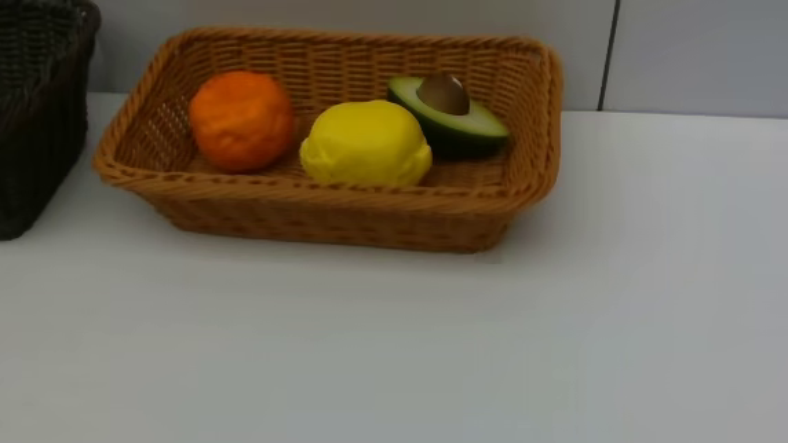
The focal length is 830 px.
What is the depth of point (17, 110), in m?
0.529
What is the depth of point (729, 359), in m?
0.479
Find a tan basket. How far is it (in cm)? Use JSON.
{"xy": [464, 205], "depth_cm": 48.7}
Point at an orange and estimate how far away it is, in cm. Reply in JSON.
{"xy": [241, 116], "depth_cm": 56.4}
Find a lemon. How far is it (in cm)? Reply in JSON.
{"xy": [369, 143], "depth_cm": 53.0}
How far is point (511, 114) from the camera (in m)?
0.620
